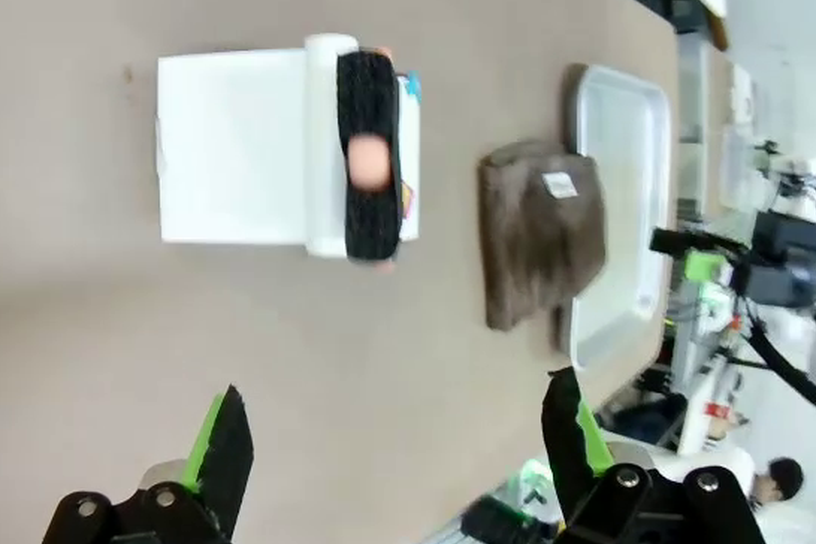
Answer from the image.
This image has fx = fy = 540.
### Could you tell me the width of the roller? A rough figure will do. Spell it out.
two centimetres

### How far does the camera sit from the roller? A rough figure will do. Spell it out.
twenty centimetres

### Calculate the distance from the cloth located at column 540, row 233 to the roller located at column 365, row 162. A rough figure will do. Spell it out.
thirty-four centimetres

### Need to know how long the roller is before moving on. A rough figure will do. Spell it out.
eight centimetres

